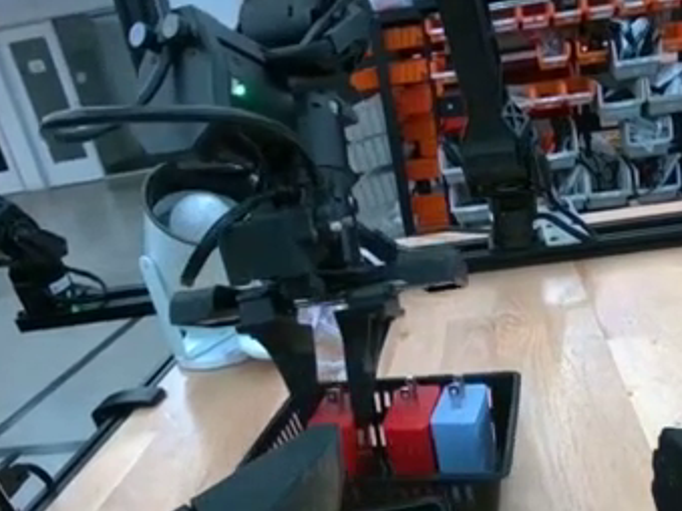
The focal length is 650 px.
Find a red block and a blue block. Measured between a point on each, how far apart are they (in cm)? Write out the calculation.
Red block: pixel (409, 421), depth: about 37.8 cm
Blue block: pixel (461, 413), depth: about 37.4 cm
Gap in the image plane: about 3.1 cm
Depth gap = 37.8 - 37.4 = 0.4 cm
Total distance = sqrt(gap in the image plane^2 + depth gap^2) = sqrt(3.1^2 + 0.4^2) = 3.1 cm
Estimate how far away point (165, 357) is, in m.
0.664
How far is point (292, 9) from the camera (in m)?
0.372
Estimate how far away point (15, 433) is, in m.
2.397
